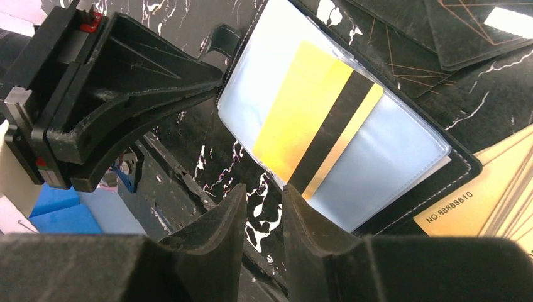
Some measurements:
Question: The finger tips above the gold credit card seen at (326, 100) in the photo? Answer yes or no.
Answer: No.

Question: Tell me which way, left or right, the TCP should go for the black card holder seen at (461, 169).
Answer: Right.

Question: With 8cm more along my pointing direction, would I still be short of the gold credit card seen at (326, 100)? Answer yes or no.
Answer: No.

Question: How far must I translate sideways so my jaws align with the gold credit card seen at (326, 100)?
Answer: Right 3.5cm.

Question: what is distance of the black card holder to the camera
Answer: 12.2cm.

